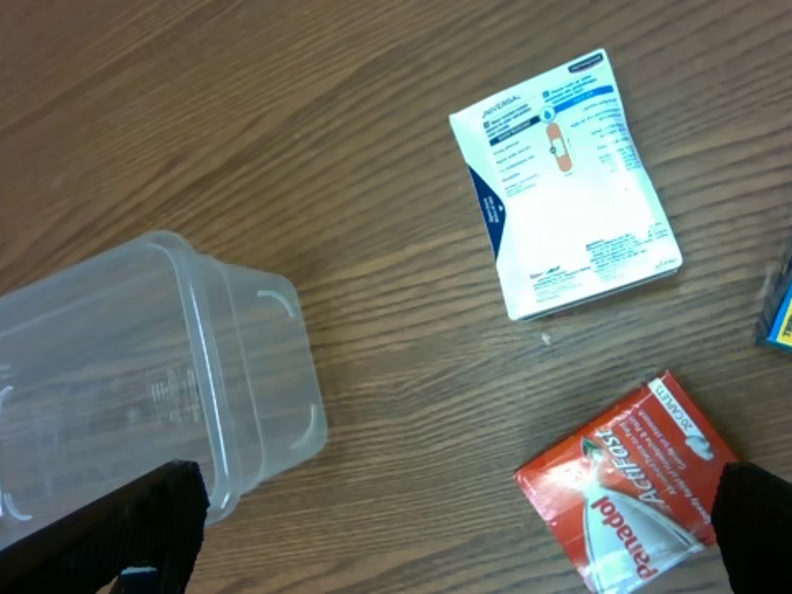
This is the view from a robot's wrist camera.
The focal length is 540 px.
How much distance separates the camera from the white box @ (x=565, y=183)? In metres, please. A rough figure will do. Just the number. 0.25
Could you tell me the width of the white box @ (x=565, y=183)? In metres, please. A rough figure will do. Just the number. 0.07
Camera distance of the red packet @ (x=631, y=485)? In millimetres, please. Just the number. 235
